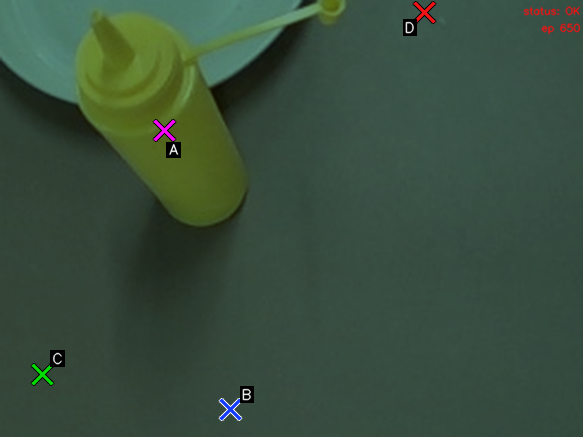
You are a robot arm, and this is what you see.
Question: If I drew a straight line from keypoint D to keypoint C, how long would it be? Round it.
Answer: 0.28 m

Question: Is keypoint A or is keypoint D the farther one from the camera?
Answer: Keypoint D

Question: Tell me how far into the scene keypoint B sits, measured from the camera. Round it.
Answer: 0.42 m

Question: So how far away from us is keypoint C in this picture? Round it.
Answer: 0.43 m

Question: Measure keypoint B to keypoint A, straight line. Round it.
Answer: 0.17 m

